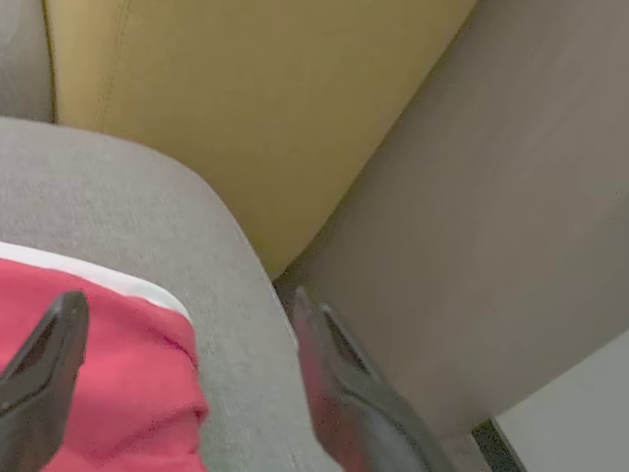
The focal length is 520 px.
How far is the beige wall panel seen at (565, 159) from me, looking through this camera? Close to 43.5 cm.
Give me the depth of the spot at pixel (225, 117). 42.4 cm from the camera.
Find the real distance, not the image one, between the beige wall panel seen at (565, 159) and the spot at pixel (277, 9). roughly 23.6 cm
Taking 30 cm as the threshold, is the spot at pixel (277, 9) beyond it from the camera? yes
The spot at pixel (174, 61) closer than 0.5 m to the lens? yes
